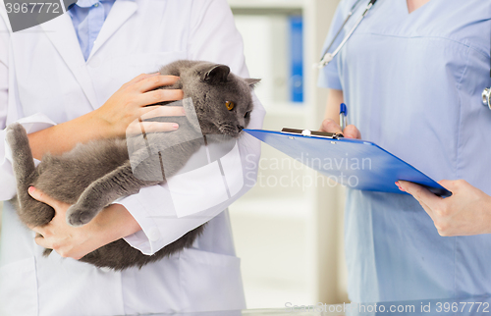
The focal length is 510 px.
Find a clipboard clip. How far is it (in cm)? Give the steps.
Pixel: (312, 133)
Endpoints: (281, 130), (343, 136)
Apparent size = sqrt((343 - 281)^2 + (136 - 130)^2) = 62 px
Real size ≈ 9.5 cm
Depth = focal length * real size / apparent size = 510 * 9.5 / 62 = 78.1 cm
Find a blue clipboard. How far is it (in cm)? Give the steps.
Pixel: (348, 160)
Endpoints: (245, 131), (450, 193)
Apparent size = sqrt((450 - 245)^2 + (193 - 131)^2) = 214 px
Real size ≈ 35.1 cm
Depth = focal length * real size / apparent size = 510 * 35.1 / 214 = 83.6 cm
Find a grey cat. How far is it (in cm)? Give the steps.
Pixel: (138, 168)
Endpoints: (25, 223), (258, 79)
Apparent size = sqrt((258 - 25)^2 + (223 - 79)^2) = 274 px
Real size ≈ 46.8 cm
Depth = focal length * real size / apparent size = 510 * 46.8 / 274 = 87.1 cm
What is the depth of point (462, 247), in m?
1.034
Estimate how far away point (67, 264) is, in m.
0.938
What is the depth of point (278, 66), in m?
1.177
